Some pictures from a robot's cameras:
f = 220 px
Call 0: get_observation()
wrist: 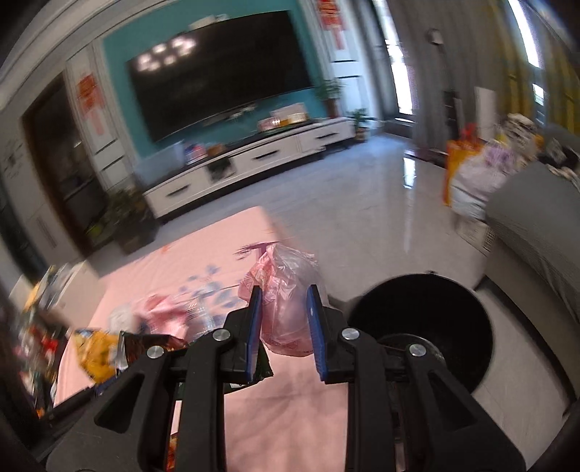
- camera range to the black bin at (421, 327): 0.31 m
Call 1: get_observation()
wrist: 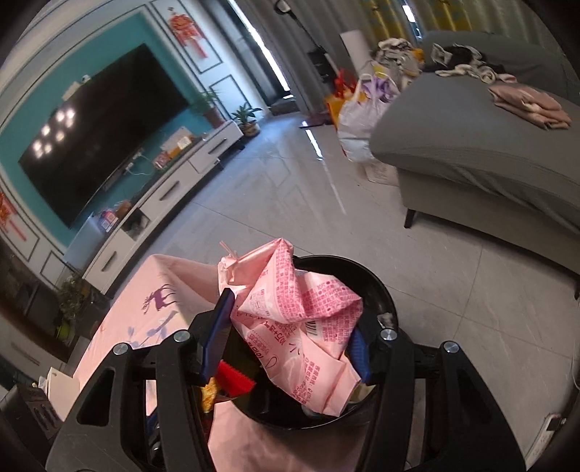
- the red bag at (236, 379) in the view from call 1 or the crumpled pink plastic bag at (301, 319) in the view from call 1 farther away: The red bag
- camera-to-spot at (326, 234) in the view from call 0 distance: 1.12 m
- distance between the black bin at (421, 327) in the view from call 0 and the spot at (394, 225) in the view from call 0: 0.82 m
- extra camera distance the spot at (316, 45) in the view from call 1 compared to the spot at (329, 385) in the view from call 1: 1.07 m
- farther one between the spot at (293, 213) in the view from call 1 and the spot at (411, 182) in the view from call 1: The spot at (293, 213) in the view from call 1
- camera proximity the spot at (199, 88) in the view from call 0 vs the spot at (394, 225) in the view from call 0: The spot at (394, 225) in the view from call 0
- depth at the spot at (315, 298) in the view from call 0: 0.11 m
